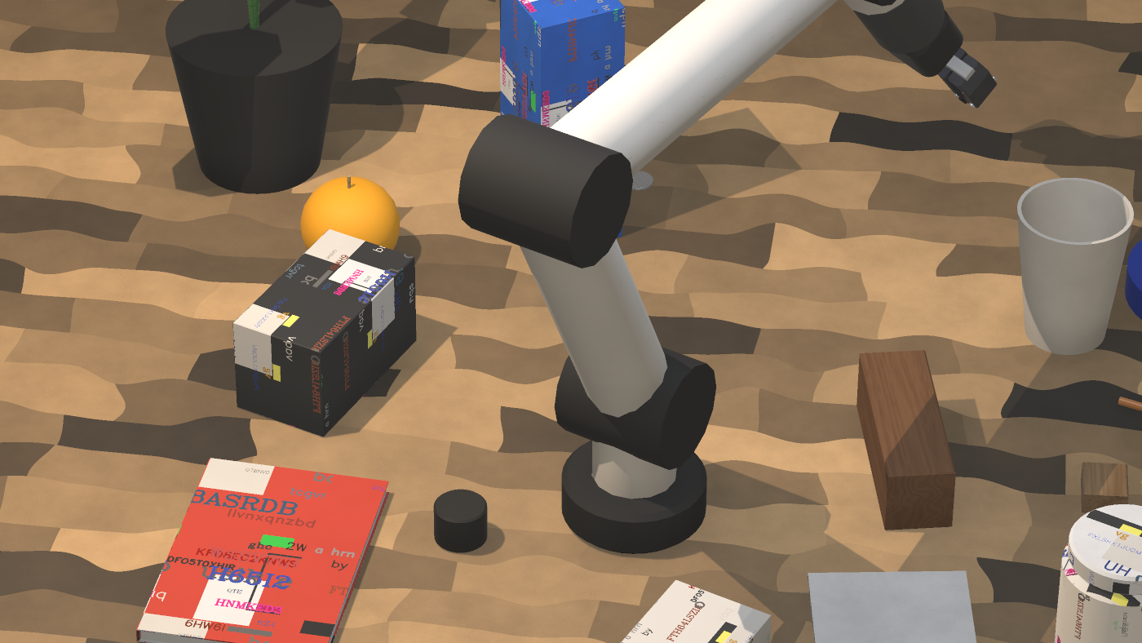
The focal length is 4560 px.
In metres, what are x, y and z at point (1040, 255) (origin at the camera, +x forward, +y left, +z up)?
(3.265, -0.336, 0.047)

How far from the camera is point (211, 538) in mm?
3128

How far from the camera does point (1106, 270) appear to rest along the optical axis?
3270 mm

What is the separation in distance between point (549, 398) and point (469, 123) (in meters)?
0.357

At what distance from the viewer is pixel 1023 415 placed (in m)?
3.261

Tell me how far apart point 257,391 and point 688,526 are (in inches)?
13.20

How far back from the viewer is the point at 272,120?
342.5 cm

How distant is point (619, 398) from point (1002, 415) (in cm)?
34.4

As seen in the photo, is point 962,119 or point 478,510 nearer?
point 478,510

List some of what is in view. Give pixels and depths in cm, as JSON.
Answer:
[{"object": "book", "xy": [263, 556], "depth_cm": 311.3}, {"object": "coin", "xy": [642, 181], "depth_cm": 349.0}]

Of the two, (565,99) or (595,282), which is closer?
(595,282)

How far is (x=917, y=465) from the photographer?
3135mm

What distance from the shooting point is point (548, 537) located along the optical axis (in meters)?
3.148

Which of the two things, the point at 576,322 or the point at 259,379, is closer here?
the point at 576,322

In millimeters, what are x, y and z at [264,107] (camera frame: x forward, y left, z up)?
(3413, 229, 160)

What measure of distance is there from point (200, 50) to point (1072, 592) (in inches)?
34.31

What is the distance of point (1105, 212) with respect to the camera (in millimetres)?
3311

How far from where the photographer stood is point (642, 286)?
338.5 cm
